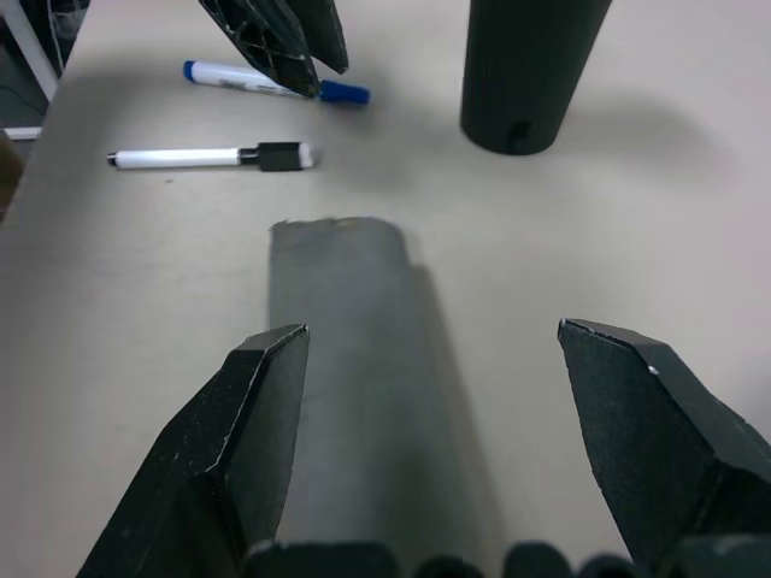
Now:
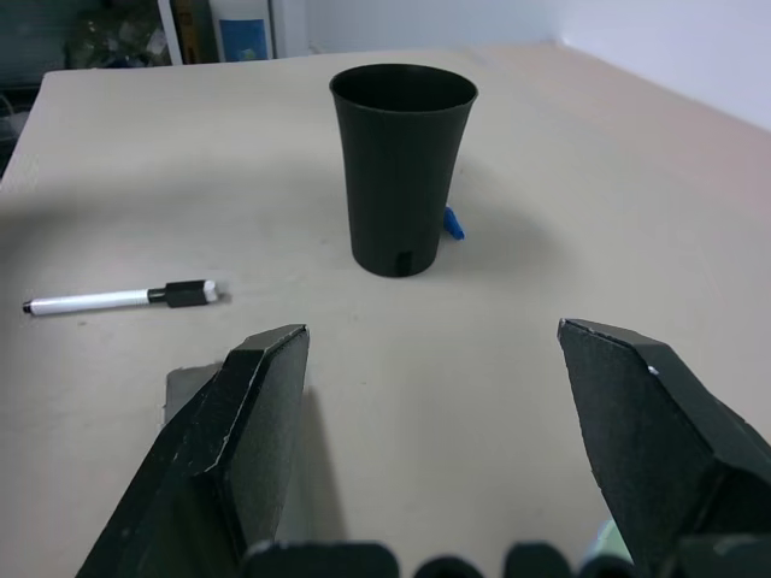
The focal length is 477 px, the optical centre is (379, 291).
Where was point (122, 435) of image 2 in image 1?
[218, 294]
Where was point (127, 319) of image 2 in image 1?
[216, 179]
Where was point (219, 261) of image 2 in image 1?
[316, 122]
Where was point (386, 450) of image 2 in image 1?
[512, 335]
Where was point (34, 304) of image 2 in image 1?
[119, 156]
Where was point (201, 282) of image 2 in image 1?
[296, 144]
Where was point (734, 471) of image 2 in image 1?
on the gripper
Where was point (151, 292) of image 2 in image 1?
[242, 151]
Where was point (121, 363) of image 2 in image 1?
[212, 222]
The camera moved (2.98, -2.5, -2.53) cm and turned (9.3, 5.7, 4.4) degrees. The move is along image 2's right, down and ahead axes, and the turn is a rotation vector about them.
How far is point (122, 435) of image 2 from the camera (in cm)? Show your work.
Same point in image 1: (218, 294)
Lens distortion: small
Without the rotation = (218, 294) rotated by (-9.3, -5.7, -4.4) degrees = (164, 389)
Parallax in y = 389 - 435 = -46 px
Pixels from centre = 389 - 291 = 98 px
Depth = (focal length * move down - pixels from centre * move ahead) / parallax = (477 * (-2.5) - 98 * (-2.53)) / (-46) = (-1192.5 - (-247.94)) / (-46) = -944.56 / (-46) = 20.5 cm
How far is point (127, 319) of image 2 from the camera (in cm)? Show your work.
Same point in image 1: (216, 179)
Lens distortion: small
Without the rotation = (216, 179) rotated by (-9.3, -5.7, -4.4) degrees = (160, 270)
Parallax in y = 270 - 319 = -49 px
Pixels from centre = 270 - 291 = -21 px
Depth = (focal length * move down - pixels from centre * move ahead) / parallax = (477 * (-2.5) - (-21) * (-2.53)) / (-49) = (-1192.5 - 53.13) / (-49) = -1245.63 / (-49) = 25.4 cm
